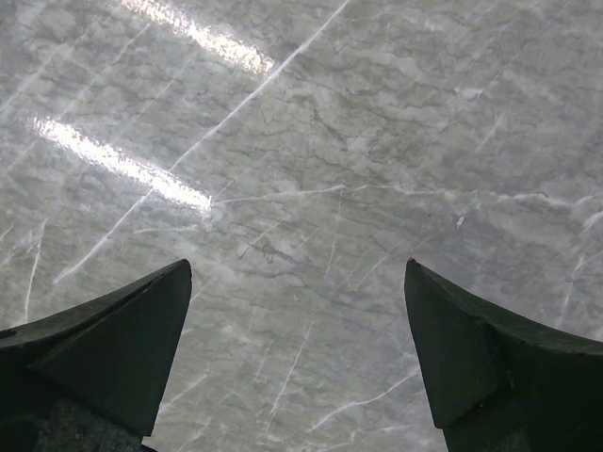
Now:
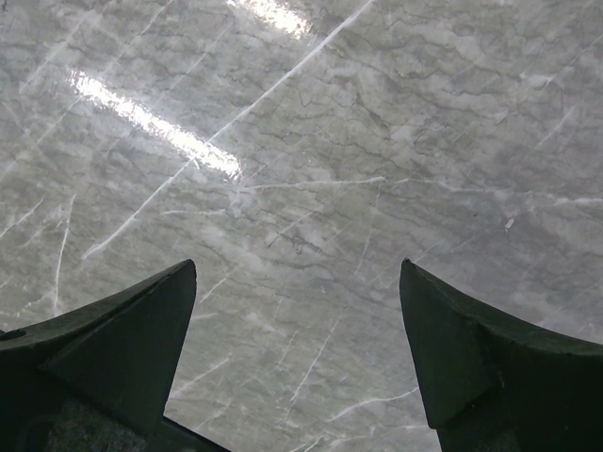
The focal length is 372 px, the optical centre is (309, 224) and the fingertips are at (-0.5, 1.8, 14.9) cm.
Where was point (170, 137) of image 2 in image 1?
[142, 158]
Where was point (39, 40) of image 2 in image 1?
[11, 73]
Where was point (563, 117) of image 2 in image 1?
[495, 124]
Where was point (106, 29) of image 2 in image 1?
[78, 61]
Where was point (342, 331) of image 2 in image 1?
[316, 337]
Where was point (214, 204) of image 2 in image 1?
[186, 220]
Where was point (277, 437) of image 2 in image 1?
out of view
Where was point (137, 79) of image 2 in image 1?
[108, 105]
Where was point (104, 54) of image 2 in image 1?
[76, 83]
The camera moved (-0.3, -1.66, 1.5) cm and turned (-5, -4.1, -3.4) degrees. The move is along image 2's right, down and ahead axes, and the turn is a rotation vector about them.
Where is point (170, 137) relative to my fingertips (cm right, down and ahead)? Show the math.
Match in image 1: (142, 158)
Lens distortion: small
With the camera's turn undone = (142, 158) rotated by (5, 4.1, 3.4) degrees = (175, 117)
Parallax in y = 117 - 137 = -20 px
Pixels from centre = 117 - 224 = -107 px
Depth = (focal length * move down - pixels from centre * move ahead) / parallax = (372 * (-1.66) - (-107) * 1.5) / (-20) = (-617.52 - (-160.5)) / (-20) = -457.02 / (-20) = 22.9 cm
Right of the camera = (x - centre x) * depth / focal length = (170 - 309) * 22.9 / 372 = -8.6 cm
Down from the camera = (y - centre y) * depth / focal length = (137 - 224) * 22.9 / 372 = -5.4 cm
From the fingertips = (right, down, depth) - fingertips = (-8.6, -5.4, 22.9) - (-0.5, 1.8, 14.9) = (-8.1, -7.2, 8.0) cm
Between the fingers? no
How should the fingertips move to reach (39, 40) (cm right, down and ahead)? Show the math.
Match in image 1: (11, 73)
Lens distortion: small
With the camera's turn undone = (11, 73) rotated by (5, 4.1, 3.4) degrees = (51, 26)
Parallax in y = 26 - 40 = -14 px
Pixels from centre = 26 - 224 = -198 px
Depth = (focal length * move down - pixels from centre * move ahead) / parallax = (372 * (-1.66) - (-198) * 1.5) / (-14) = (-617.52 - (-297)) / (-14) = -320.52 / (-14) = 22.9 cm
Right of the camera ≈ -16.9 cm
Down from the camera ≈ -11.4 cm
From the fingertips = (right, down, depth) - fingertips = (-16.9, -11.4, 22.9) - (-0.5, 1.8, 14.9) = (-16.4, -13.2, 8.0) cm
Between the fingers? no
